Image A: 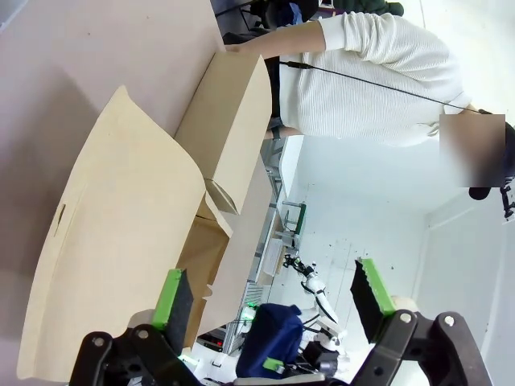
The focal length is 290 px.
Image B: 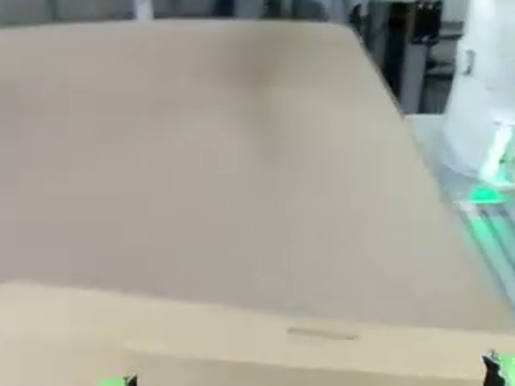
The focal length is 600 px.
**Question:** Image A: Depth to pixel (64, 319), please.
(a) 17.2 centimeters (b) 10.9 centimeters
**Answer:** a

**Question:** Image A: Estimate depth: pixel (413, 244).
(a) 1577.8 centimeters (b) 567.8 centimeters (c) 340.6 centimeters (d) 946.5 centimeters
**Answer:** c

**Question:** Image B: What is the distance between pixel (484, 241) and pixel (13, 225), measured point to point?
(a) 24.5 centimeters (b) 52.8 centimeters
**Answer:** b

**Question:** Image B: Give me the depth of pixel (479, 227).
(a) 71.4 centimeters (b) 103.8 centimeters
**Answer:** a

